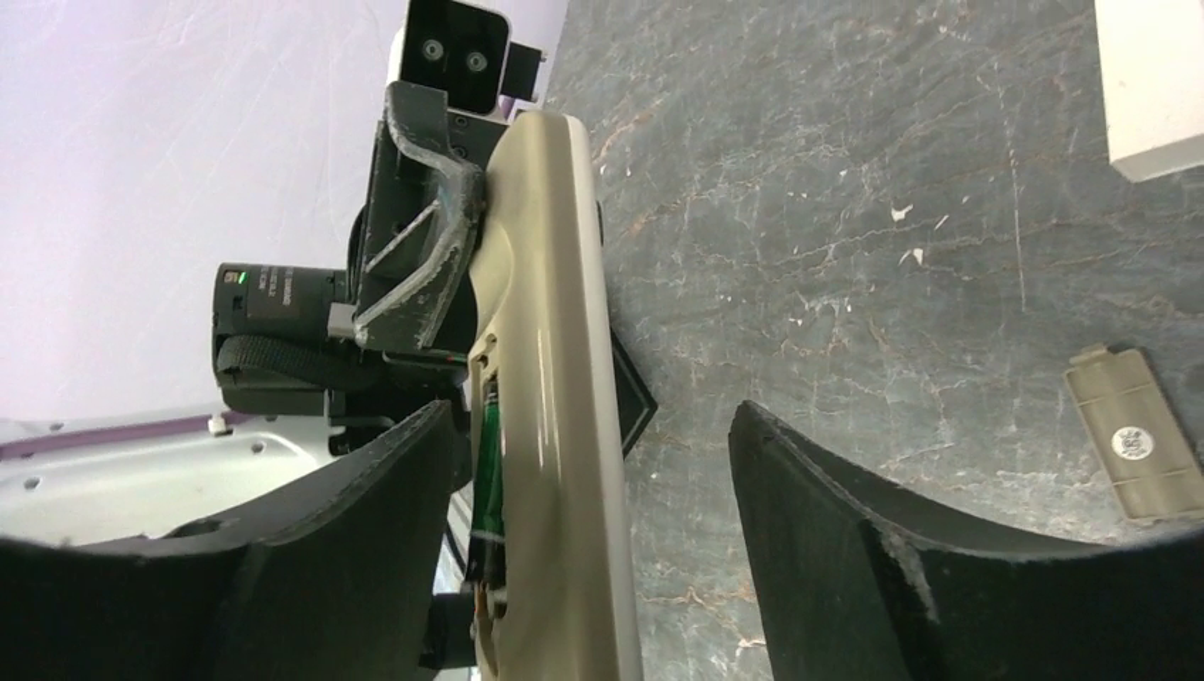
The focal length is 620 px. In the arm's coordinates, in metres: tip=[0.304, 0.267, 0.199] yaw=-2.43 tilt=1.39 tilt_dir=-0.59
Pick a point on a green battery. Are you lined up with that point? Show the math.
Green battery: pixel (489, 454)
Spot straight below the gripper: (592, 411)
Offset right in the picture ≈ 0.000 m
Offset up in the picture ≈ -0.013 m
Picture right, in the arm's axes = (cos(yaw), sin(yaw)) = (cos(-2.43), sin(-2.43)) = (-0.757, -0.653)
Picture up, in the arm's axes = (-sin(yaw), cos(yaw)) = (0.653, -0.757)
Move = offset right × picture right + offset up × picture up = 0.000 × (-0.757, -0.653) + (-0.013) × (0.653, -0.757) = (-0.008, 0.010) m
Goal = tip + move = (0.304, 0.267) + (-0.008, 0.010) = (0.296, 0.277) m
Length of the move = √((-0.008)² + 0.010²) = 0.013 m
Lined up (within 0.02 m)? 0.013 < 0.02, so yes
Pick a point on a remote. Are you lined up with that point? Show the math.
Remote: pixel (547, 284)
Spot straight below the gripper: (592, 411)
Offset right in the picture ≈ 0.025 m, ignoring height (the point only appears left of the landing spot because of the viewpoint)
Offset up in the picture ≈ 0.017 m
Picture right, in the arm's axes = (cos(yaw), sin(yaw)) = (cos(-2.43), sin(-2.43)) = (-0.757, -0.653)
Picture up, in the arm's axes = (-sin(yaw), cos(yaw)) = (0.653, -0.757)
Move = offset right × picture right + offset up × picture up = 0.025 × (-0.757, -0.653) + 0.017 × (0.653, -0.757) = (-0.008, -0.029) m
Goal = tip + move = (0.304, 0.267) + (-0.008, -0.029) = (0.296, 0.238) m
Length of the move = √((-0.008)² + (-0.029)²) = 0.030 m
Lined up (within 0.02 m)? 0.030 ≥ 0.02, so no
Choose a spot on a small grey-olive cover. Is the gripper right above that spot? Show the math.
Small grey-olive cover: pixel (1129, 433)
Spot straight below the gripper: (592, 411)
Offset right in the picture ≈ 0.052 m
Offset up in the picture ≈ 0.007 m, ignoring height (the point only appears below the landing spot because of the viewpoint)
Picture right, in the arm's axes = (cos(yaw), sin(yaw)) = (cos(-2.43), sin(-2.43)) = (-0.757, -0.653)
Picture up, in the arm's axes = (-sin(yaw), cos(yaw)) = (0.653, -0.757)
Move = offset right × picture right + offset up × picture up = 0.052 × (-0.757, -0.653) + 0.007 × (0.653, -0.757) = (-0.035, -0.039) m
Goal = tip + move = (0.304, 0.267) + (-0.035, -0.039) = (0.269, 0.228) m
Length of the move = √((-0.035)² + (-0.039)²) = 0.052 m
Lined up (within 0.02 m)? 0.052 ≥ 0.02, so no
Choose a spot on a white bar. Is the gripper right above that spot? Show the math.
White bar: pixel (1157, 85)
Spot straight below the gripper: (592, 411)
Offset right in the picture ≈ 0.093 m
Offset up in the picture ≈ 0.113 m
Picture right, in the arm's axes = (cos(yaw), sin(yaw)) = (cos(-2.43), sin(-2.43)) = (-0.757, -0.653)
Picture up, in the arm's axes = (-sin(yaw), cos(yaw)) = (0.653, -0.757)
Move = offset right × picture right + offset up × picture up = 0.093 × (-0.757, -0.653) + 0.113 × (0.653, -0.757) = (0.003, -0.146) m
Goal = tip + move = (0.304, 0.267) + (0.003, -0.146) = (0.307, 0.121) m
Length of the move = √(0.003² + (-0.146)²) = 0.146 m
Lined up (within 0.02 m)? 0.146 ≥ 0.02, so no
